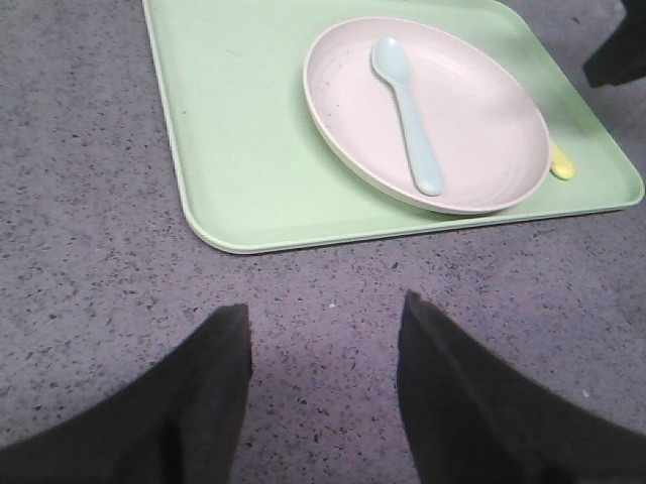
Camera distance of the spot at 455,357? Tell me briefly.
That's 9.0 centimetres.
Next, the distance between the spot at 420,72 and the spot at 455,357. Tell me briefly.
Close to 37.7 centimetres.
Not the pixel distance, the real one: how far is the spot at 554,338 from the spot at 613,451? Tell me briefly.
It's about 28.6 centimetres.
Report the depth value at the spot at 420,72. Tell me briefly.
About 42.9 centimetres from the camera.
Is the distance from the camera to the spot at 613,451 smaller than the distance from the camera to the spot at 279,335? Return a boolean.
true
